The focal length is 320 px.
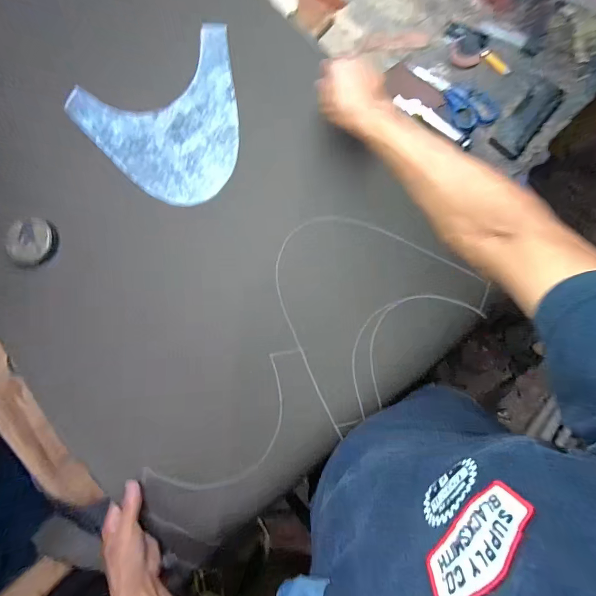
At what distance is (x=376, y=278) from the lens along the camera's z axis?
569 millimetres

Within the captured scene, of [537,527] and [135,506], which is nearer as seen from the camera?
[537,527]

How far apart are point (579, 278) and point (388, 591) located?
10.17 inches

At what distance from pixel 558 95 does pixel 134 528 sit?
927mm

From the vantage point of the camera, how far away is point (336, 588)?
0.278 meters

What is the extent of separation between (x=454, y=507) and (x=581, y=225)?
1.751m

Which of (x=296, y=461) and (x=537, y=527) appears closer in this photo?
(x=537, y=527)

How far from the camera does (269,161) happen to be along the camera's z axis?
1.759 ft

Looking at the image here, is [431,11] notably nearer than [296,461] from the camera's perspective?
No

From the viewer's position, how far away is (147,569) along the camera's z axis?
0.401m

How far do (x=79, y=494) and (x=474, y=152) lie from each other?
33.80 inches

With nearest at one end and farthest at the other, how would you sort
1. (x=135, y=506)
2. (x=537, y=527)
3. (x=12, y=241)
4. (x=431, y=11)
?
(x=537, y=527)
(x=135, y=506)
(x=12, y=241)
(x=431, y=11)

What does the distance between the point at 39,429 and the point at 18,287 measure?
23.4 centimetres

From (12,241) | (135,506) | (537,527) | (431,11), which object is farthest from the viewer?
(431,11)

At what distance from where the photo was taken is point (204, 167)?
0.543 meters

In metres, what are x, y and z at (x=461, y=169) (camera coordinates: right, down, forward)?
(0.165, -0.130, 0.322)

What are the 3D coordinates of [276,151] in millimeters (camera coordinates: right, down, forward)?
(-36, -245, 532)

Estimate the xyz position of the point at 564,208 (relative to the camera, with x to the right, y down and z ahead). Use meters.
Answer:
(1.248, -0.418, 1.491)

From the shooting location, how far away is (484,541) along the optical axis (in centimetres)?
18.8

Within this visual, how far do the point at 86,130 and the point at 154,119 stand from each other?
0.392ft

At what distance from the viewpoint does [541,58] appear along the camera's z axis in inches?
22.09

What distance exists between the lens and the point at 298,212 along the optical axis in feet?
1.798

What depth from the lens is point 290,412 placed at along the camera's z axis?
1.588 feet
